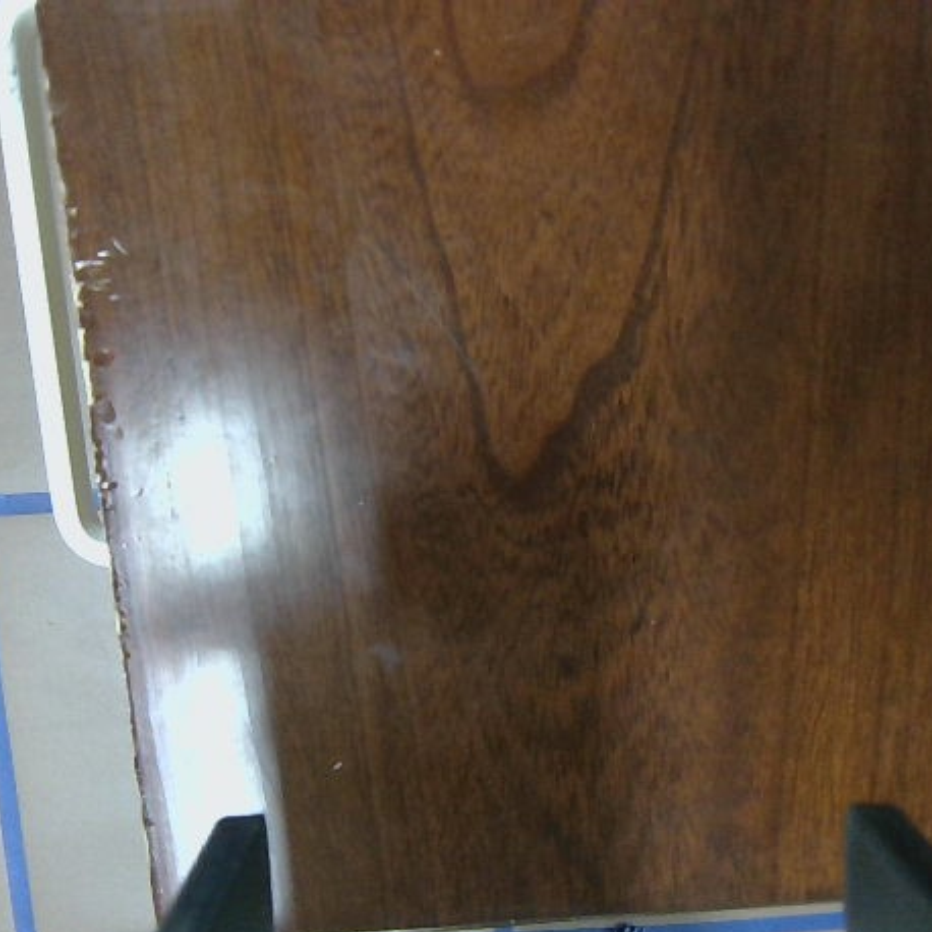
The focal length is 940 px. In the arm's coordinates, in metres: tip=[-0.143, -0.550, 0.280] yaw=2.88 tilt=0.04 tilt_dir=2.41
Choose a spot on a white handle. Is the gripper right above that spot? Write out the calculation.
White handle: at (35, 304)
Going straight down, the gripper lands at: (518, 680)
Gap right in the image ≈ -0.136 m
Gap up in the image ≈ 0.099 m
Image right, in the arm's axes = (cos(yaw), sin(yaw)) = (cos(2.88), sin(2.88)) = (-0.966, 0.259)
Image up, in the arm's axes = (-sin(yaw), cos(yaw)) = (-0.259, -0.966)
Move = gap right × image right + gap up × image up = -0.136 × (-0.966, 0.259) + 0.099 × (-0.259, -0.966) = (0.106, -0.131) m
New position = tip + move = (-0.143, -0.550) + (0.106, -0.131) = (-0.037, -0.681) m
Length of the move = √(0.106² + (-0.131)²) = 0.169 m
Lined up (within 0.02 m)? 0.169 ≥ 0.02, so no
